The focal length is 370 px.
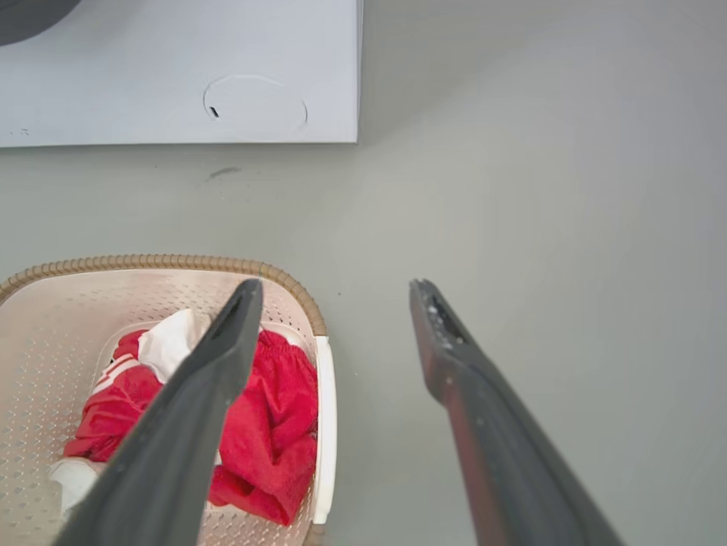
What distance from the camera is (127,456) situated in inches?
2.36

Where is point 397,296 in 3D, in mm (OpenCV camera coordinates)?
(39, 27, 451)

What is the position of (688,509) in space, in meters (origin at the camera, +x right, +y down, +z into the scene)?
(0.327, 0.238, 0.386)

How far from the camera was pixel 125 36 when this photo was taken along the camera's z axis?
1.036 feet

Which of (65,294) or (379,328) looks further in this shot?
(379,328)

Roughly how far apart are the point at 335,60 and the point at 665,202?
17.01 inches

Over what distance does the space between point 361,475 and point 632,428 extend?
0.287 metres

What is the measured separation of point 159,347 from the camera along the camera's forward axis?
14.37 inches

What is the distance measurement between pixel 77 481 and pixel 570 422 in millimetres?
484

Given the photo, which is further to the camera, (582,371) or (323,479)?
(582,371)

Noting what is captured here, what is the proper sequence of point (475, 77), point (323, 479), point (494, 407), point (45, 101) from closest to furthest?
point (494, 407) < point (323, 479) < point (45, 101) < point (475, 77)

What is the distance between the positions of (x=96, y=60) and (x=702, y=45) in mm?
791

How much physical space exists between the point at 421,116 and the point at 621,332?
36.2 centimetres

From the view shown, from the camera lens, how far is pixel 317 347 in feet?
0.880

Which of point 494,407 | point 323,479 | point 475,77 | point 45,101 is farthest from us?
point 475,77

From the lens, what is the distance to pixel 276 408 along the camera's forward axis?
333 mm

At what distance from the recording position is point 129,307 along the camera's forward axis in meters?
0.372

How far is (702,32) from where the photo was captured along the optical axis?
55.6cm

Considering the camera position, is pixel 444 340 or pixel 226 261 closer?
pixel 444 340

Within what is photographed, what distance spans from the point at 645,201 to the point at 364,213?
0.345 m

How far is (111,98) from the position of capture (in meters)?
0.393

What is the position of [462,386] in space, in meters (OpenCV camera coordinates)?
(0.020, 0.023, 0.079)

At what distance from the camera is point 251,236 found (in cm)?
47.6
